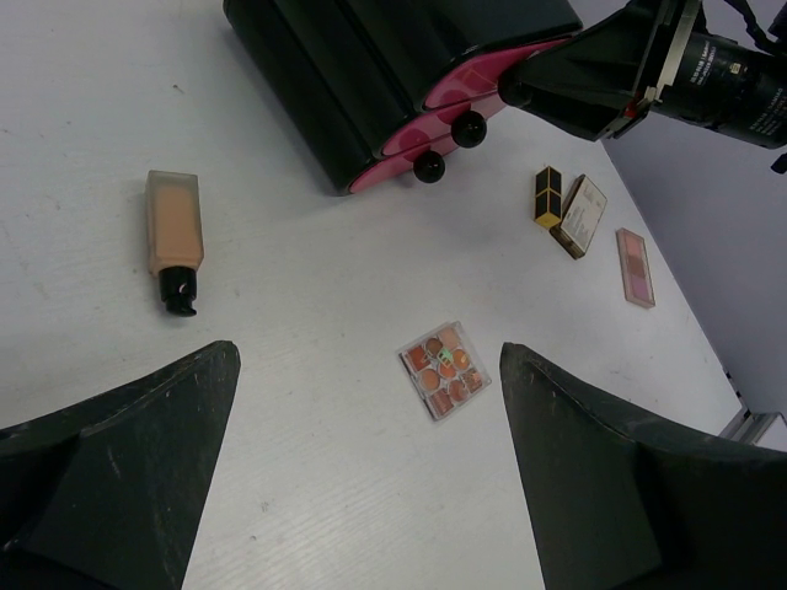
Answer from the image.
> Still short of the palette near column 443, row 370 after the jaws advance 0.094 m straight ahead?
yes
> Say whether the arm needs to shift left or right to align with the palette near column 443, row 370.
right
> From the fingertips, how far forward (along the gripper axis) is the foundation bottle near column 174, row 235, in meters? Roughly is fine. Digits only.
0.15
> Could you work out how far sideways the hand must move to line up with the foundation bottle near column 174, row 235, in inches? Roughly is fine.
left by 5
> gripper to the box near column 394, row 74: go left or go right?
right
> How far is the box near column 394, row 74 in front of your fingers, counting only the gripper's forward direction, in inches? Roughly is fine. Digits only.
9
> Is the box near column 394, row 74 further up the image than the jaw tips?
yes
